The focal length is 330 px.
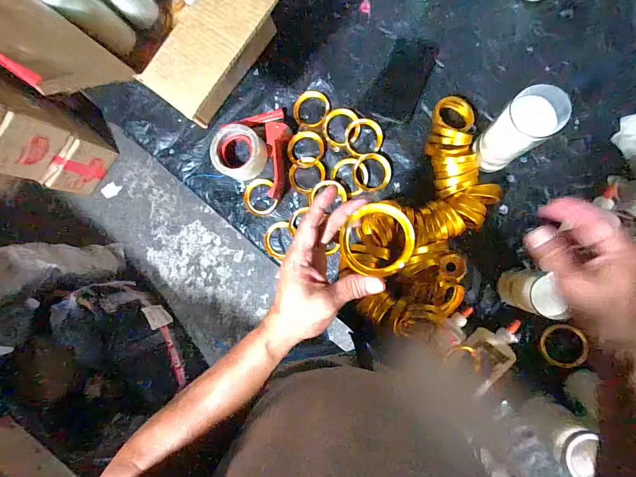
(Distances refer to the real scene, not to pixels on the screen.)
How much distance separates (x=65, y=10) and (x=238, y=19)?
36.2 cm

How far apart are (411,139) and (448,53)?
0.18 metres

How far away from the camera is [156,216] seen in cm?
146.6

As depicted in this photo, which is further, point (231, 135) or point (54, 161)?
point (54, 161)

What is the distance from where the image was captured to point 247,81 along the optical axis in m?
0.69

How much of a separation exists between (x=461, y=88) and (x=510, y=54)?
10.4 centimetres

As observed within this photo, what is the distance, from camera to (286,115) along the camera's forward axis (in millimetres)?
666

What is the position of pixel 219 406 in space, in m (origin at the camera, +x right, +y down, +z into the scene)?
(-0.099, 0.170, 0.332)

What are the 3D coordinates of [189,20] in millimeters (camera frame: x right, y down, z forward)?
(-188, -319, 480)

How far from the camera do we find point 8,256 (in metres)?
1.06

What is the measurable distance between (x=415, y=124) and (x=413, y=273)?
28.3cm

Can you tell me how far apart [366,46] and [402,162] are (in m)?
0.24

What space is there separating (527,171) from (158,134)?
744 millimetres

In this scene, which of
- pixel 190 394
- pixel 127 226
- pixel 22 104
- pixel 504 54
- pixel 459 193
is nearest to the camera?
pixel 190 394

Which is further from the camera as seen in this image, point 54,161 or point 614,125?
point 54,161

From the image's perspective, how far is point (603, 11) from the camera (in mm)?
562

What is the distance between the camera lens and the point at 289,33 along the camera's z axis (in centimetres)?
66.2

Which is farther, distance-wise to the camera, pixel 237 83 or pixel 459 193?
pixel 237 83

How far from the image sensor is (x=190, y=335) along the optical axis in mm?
1386

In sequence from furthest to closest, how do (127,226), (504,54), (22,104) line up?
(127,226) → (22,104) → (504,54)

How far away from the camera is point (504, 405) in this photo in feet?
1.92

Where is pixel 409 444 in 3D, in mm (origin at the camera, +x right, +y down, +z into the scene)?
(148, 335, 534)

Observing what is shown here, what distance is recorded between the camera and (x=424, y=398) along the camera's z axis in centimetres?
56.0
